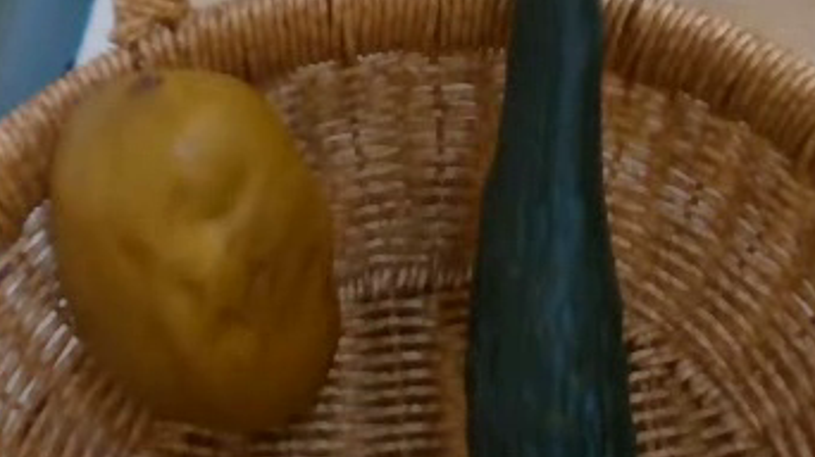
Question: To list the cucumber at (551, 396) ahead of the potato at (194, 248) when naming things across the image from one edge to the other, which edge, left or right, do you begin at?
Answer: right

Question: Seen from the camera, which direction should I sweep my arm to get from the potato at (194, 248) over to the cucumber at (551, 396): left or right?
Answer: right

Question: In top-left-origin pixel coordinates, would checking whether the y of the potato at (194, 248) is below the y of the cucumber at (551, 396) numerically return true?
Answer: yes

